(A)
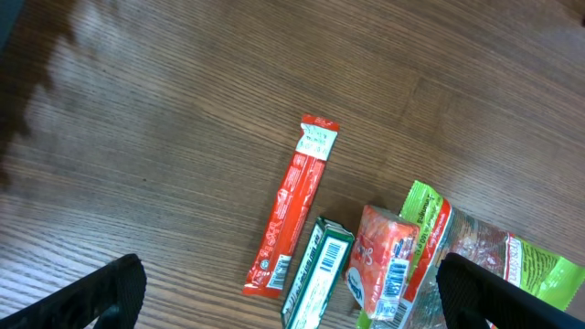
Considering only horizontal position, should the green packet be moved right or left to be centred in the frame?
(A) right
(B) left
(B) left
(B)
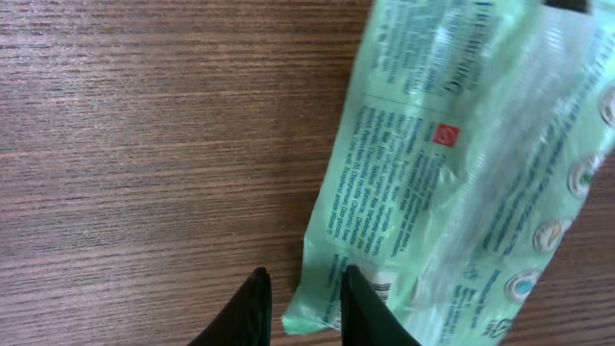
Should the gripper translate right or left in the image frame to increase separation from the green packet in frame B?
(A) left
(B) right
(A) left
